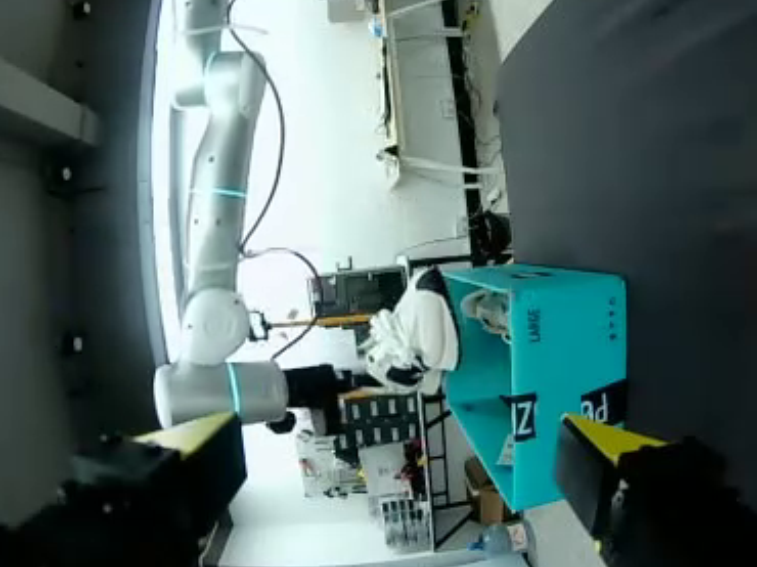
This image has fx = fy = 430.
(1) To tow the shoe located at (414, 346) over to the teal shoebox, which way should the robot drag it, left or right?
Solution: right
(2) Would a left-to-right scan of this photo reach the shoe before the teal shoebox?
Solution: yes
